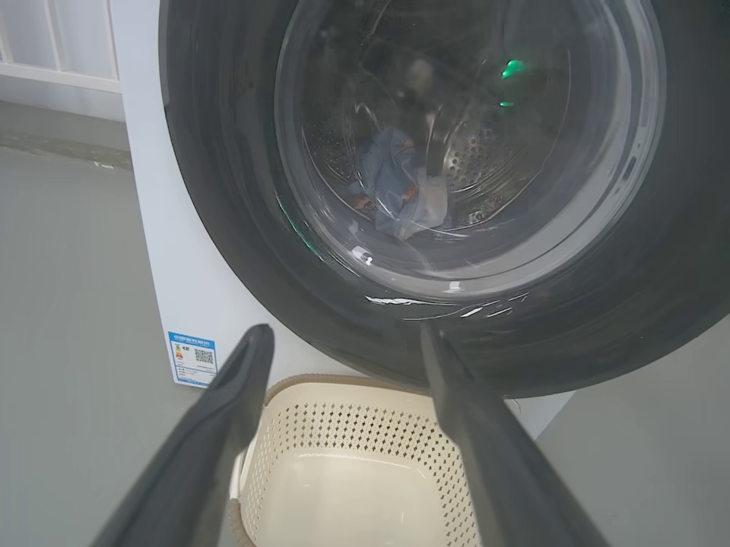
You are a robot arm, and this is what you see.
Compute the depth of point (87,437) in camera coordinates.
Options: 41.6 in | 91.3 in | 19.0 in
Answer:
19.0 in
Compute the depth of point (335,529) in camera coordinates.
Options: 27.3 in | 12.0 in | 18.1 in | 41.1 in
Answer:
18.1 in
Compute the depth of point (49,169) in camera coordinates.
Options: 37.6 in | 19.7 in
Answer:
37.6 in
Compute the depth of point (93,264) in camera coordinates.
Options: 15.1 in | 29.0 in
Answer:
29.0 in
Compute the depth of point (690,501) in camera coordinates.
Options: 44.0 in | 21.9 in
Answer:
21.9 in
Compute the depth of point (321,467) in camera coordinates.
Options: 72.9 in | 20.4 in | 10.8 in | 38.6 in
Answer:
20.4 in
